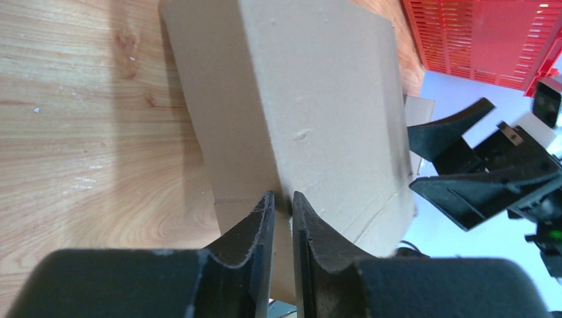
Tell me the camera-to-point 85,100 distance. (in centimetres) 15.1 cm
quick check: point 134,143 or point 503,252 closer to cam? point 134,143
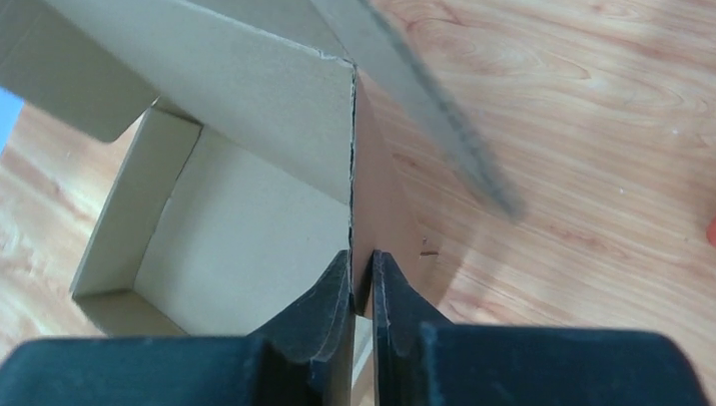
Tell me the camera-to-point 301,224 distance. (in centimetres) 37.1 cm
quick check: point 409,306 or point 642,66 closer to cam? point 409,306
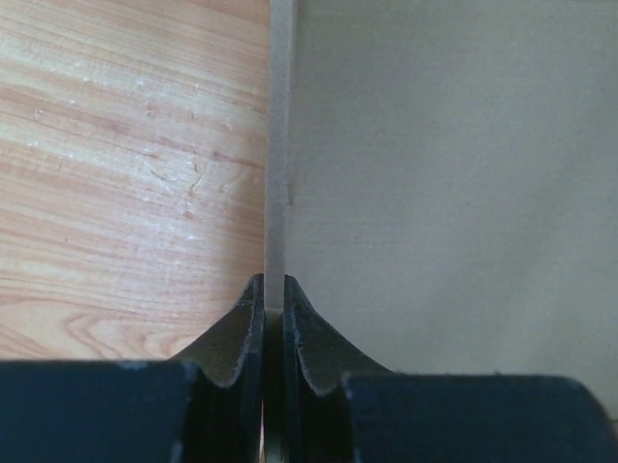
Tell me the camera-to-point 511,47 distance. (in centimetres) 15.7 cm
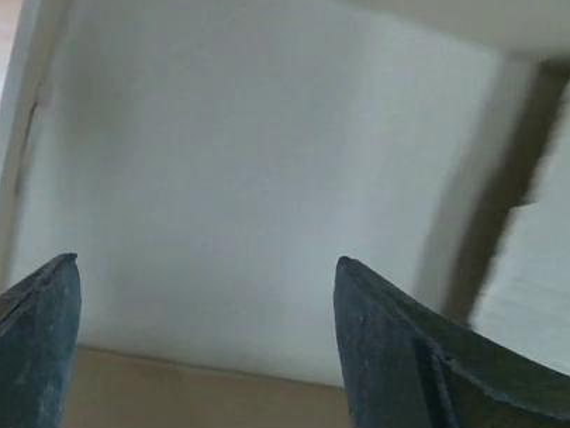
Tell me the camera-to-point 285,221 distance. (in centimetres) 28.2 cm
